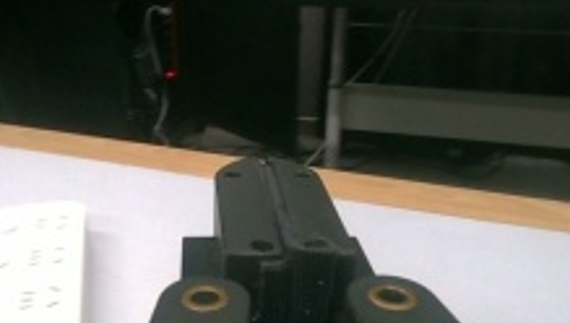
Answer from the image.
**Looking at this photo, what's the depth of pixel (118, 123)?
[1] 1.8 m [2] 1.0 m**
1

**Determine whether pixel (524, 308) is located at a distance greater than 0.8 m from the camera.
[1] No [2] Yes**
1

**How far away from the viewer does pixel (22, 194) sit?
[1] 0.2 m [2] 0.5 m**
2

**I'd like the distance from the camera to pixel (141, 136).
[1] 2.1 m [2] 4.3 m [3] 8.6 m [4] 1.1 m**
1

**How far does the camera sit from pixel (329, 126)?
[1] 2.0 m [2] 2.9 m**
1

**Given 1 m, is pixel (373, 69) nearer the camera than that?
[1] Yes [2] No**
2

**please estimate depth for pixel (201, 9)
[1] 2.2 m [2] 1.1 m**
1

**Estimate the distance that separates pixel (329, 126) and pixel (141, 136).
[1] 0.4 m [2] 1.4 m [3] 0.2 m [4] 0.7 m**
4

